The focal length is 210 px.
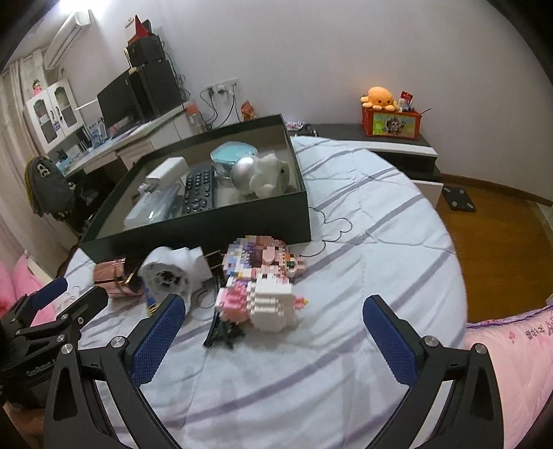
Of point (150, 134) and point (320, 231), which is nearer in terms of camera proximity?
point (320, 231)

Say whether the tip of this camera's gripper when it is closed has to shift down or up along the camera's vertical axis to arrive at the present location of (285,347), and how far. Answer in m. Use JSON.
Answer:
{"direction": "down", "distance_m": 0.040}

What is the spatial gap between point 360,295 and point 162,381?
0.17 m

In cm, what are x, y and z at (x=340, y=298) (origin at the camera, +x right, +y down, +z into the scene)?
(5.1, 4.6, 14.9)

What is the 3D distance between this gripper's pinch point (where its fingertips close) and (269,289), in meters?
0.008

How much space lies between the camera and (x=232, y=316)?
0.445 feet

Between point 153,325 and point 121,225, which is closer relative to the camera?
point 153,325

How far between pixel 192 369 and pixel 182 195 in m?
0.22

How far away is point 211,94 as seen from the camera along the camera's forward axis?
1.15m

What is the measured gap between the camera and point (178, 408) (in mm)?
108

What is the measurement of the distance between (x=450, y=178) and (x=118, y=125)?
9.149 feet

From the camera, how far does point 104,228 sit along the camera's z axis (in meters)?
0.24

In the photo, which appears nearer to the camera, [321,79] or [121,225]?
[121,225]

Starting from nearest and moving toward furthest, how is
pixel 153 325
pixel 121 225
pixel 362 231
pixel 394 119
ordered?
1. pixel 153 325
2. pixel 362 231
3. pixel 121 225
4. pixel 394 119

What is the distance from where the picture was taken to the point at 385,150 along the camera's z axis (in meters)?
0.88

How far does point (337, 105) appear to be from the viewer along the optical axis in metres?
1.09

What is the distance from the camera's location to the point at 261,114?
123.7cm

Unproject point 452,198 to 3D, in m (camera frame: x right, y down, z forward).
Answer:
(1.262, -0.272, 1.075)

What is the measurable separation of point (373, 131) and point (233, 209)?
1.14 meters

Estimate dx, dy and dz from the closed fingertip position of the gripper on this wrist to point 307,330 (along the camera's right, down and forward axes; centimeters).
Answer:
(2.4, 2.9, 0.9)

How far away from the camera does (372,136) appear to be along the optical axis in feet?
3.23

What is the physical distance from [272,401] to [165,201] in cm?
24.6

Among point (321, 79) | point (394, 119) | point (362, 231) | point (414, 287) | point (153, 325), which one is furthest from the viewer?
point (321, 79)

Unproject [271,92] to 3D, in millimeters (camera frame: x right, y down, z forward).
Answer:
(-5, -900, 1108)

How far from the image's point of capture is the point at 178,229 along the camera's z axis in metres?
0.17

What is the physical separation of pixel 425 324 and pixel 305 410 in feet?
0.34

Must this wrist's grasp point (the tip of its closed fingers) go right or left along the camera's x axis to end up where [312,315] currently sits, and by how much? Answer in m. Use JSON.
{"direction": "right", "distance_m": 0.028}
